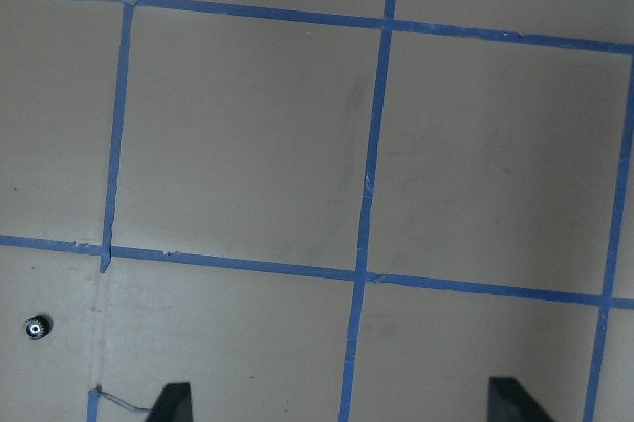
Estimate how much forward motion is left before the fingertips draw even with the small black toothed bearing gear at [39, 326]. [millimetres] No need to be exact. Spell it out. Three hundred two millimetres
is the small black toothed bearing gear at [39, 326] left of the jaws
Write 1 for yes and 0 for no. 1
